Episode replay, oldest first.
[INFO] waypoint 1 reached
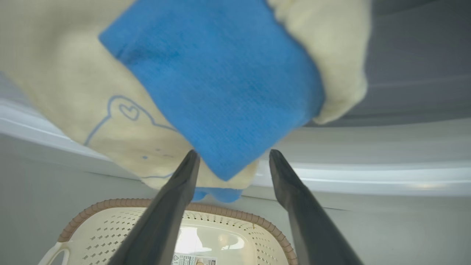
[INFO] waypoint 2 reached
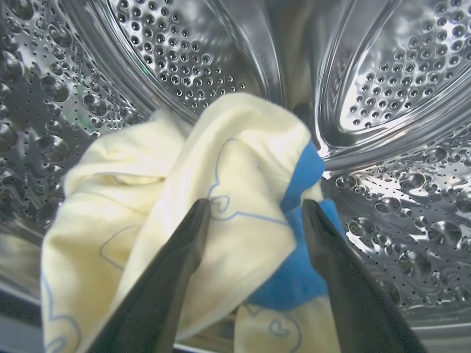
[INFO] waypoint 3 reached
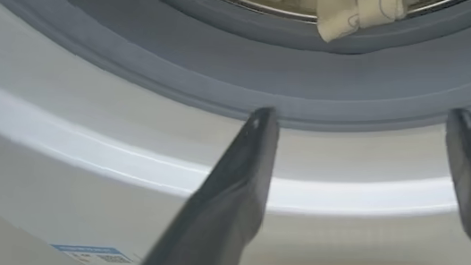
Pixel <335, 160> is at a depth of 25.6cm.
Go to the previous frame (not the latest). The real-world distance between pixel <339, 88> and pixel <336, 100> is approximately 1.5cm.
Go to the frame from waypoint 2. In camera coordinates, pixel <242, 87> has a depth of 28.4cm.
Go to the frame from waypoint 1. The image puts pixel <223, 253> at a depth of 30.3cm.
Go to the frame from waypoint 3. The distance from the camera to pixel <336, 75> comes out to 24.2cm.
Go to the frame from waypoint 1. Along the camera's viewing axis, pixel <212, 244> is 30.6cm out.
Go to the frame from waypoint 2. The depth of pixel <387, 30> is 22.4cm.
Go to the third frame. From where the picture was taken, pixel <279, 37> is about 26.1cm away.
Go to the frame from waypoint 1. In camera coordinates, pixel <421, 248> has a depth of 34.5cm.
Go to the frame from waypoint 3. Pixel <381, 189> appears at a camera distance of 26.8cm.
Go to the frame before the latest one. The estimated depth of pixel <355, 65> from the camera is 25.0cm.
